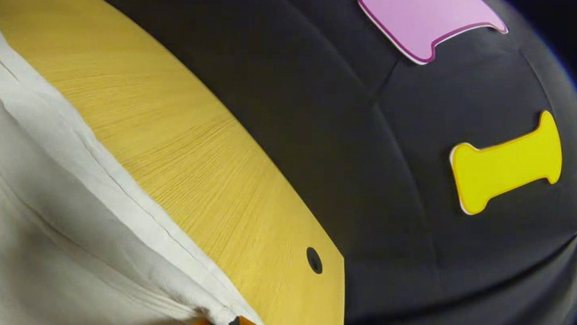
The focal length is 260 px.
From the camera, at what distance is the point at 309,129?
0.462 metres

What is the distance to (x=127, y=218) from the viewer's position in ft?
0.531

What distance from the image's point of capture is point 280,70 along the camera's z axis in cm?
41.5

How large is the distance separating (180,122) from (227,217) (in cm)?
16.1

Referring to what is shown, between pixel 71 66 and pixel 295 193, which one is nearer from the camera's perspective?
pixel 71 66

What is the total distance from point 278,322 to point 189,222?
169 mm

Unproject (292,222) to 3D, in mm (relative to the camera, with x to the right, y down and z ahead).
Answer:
(9, 119, 447)

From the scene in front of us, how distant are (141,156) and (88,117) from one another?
0.073 m

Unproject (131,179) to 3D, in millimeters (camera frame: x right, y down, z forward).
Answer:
(-133, 13, 190)

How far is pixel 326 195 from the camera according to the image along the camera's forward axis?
531 mm

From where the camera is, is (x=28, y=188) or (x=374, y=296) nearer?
(x=28, y=188)

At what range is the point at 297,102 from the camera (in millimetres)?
439

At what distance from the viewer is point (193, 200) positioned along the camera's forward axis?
249 millimetres

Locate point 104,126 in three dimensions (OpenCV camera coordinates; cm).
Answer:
(-17.3, -5.0, 20.2)

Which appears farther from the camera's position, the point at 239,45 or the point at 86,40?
the point at 239,45

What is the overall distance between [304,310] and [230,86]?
17.23 inches

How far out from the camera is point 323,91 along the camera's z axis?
1.369ft

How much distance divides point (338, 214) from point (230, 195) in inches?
11.94

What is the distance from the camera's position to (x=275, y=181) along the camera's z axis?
0.486m

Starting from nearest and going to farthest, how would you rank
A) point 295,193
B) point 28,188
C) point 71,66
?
point 28,188 → point 71,66 → point 295,193

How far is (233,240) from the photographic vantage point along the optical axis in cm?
26.7

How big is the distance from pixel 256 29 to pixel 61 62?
11.74 inches

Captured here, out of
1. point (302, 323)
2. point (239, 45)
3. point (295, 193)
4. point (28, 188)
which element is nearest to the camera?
point (28, 188)
